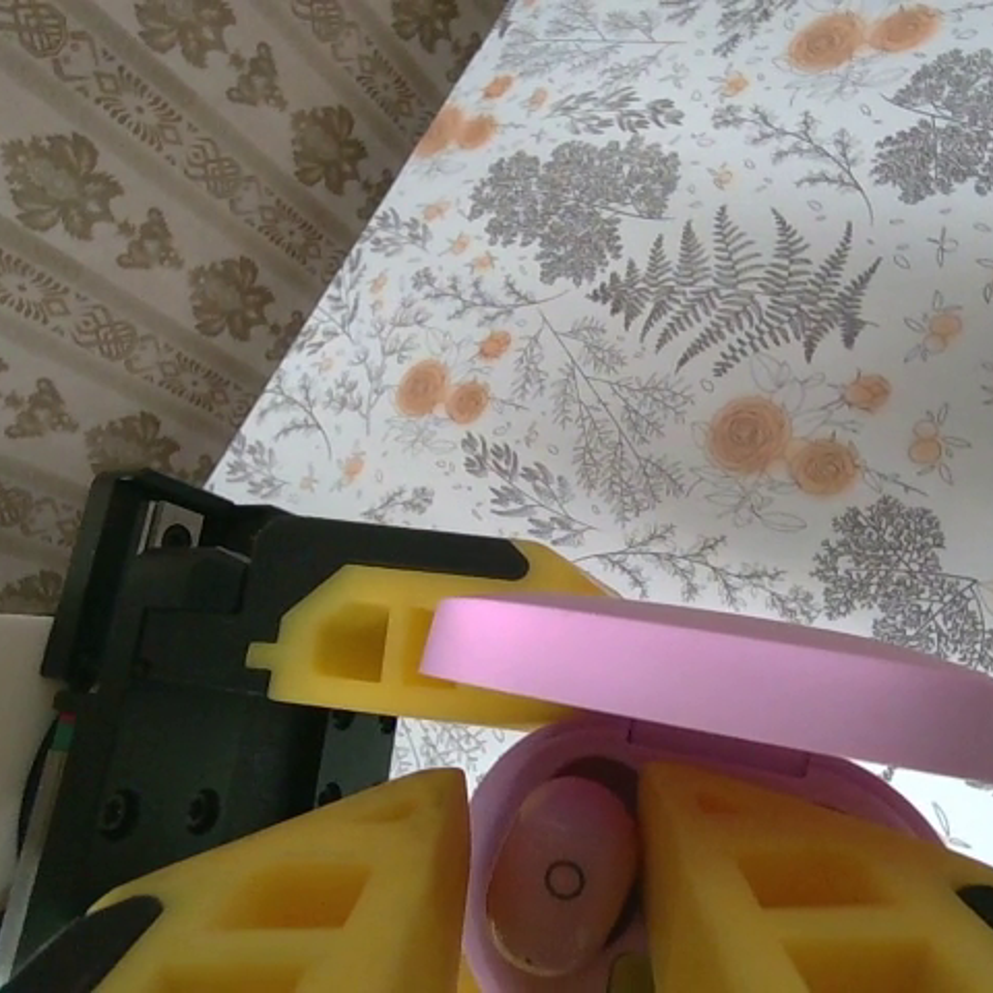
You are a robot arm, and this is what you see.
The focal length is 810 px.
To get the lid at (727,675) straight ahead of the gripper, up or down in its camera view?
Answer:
Up.
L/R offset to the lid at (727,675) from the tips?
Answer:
Right: 0.5 inches.
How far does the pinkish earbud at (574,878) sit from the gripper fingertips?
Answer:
0.5 inches.
